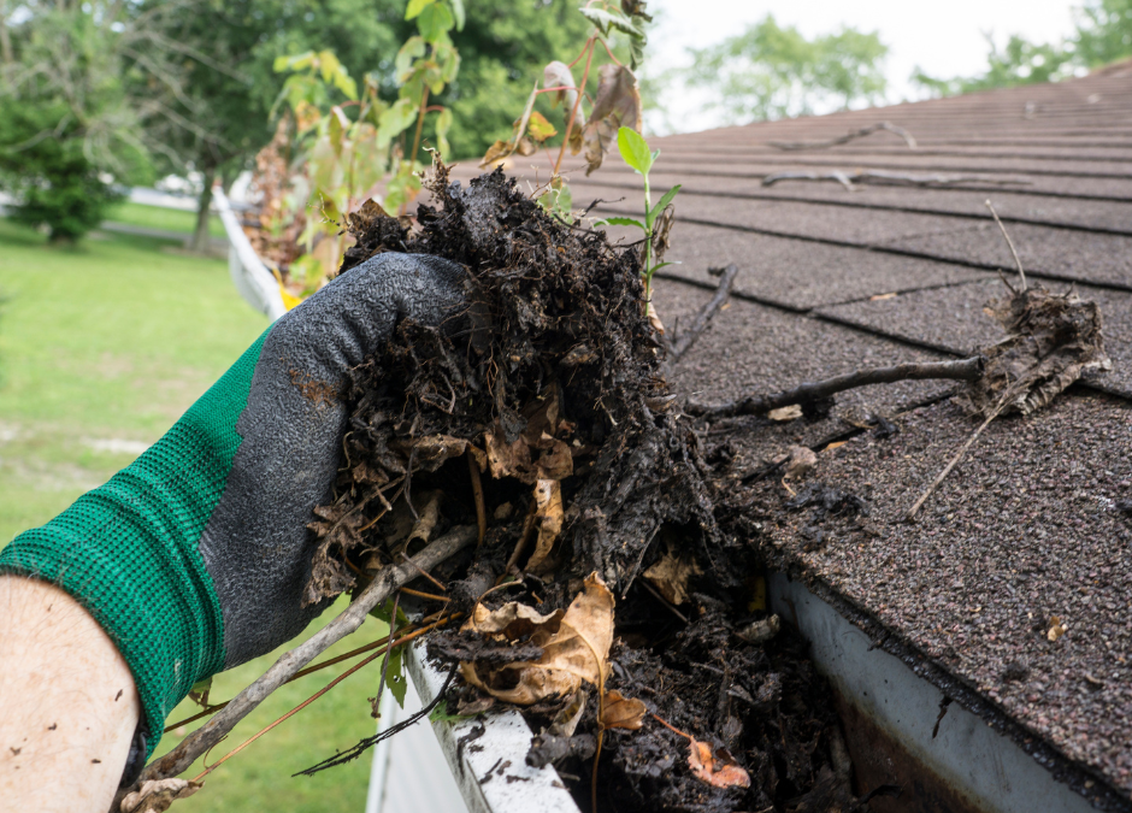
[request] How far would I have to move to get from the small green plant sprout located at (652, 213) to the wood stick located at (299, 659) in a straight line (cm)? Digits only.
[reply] 25.8
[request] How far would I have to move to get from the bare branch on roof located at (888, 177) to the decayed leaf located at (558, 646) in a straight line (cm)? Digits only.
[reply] 95.1
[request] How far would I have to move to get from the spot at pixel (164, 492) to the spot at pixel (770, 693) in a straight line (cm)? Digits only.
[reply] 26.0
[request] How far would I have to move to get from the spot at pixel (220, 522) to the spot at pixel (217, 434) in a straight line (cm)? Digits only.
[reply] 3.7
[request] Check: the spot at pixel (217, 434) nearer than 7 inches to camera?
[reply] No
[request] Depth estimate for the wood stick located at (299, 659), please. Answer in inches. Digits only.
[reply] 14.0
